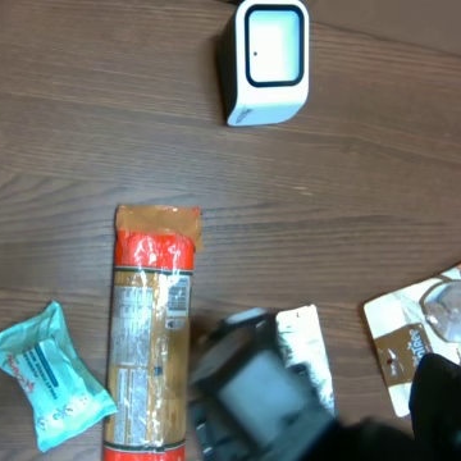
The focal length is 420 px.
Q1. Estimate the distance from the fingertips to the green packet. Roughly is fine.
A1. 35 cm

